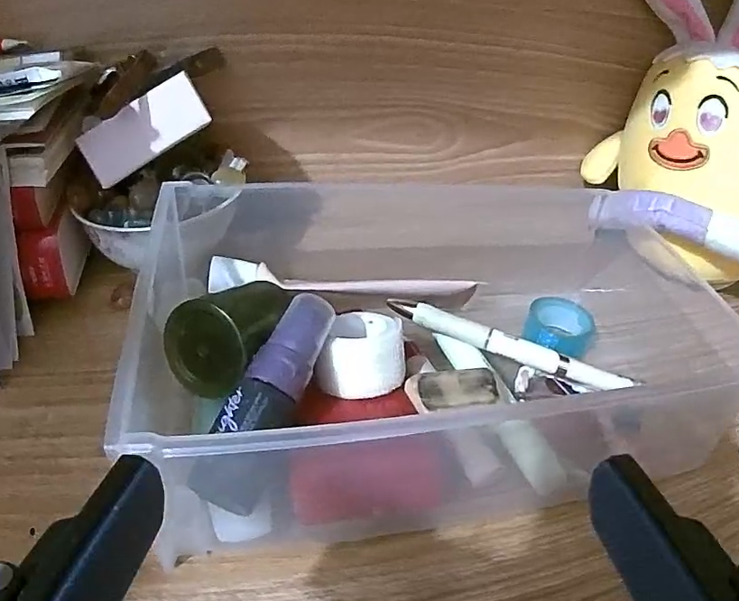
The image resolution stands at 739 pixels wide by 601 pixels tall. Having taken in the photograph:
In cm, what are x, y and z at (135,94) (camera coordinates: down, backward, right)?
(-11.1, -26.4, -12.5)

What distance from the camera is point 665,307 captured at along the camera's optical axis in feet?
0.872

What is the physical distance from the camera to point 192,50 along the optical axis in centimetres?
32.1

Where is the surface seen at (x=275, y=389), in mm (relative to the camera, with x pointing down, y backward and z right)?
(31, -193, -33)

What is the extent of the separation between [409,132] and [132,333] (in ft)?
0.914

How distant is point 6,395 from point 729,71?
48.1cm

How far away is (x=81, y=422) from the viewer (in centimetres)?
23.3

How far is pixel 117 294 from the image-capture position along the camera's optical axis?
12.02 inches

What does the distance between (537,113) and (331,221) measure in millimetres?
219

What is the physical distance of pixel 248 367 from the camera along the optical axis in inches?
7.91

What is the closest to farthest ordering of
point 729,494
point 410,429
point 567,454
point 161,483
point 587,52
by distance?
point 161,483, point 410,429, point 567,454, point 729,494, point 587,52

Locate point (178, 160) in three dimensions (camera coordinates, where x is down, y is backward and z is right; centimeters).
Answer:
(-8.5, -31.5, -11.6)

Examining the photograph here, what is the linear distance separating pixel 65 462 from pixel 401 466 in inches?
6.06

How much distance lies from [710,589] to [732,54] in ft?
1.248

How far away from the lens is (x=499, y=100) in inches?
15.42

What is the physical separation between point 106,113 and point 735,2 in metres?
0.448

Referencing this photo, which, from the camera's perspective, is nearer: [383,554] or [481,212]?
[383,554]

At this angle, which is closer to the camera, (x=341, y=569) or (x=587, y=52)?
(x=341, y=569)

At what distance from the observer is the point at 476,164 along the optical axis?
420mm

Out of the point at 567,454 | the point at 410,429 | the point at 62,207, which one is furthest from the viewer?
the point at 62,207

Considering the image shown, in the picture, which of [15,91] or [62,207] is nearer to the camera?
[15,91]

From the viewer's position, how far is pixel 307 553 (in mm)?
196

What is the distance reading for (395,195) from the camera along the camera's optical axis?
284mm
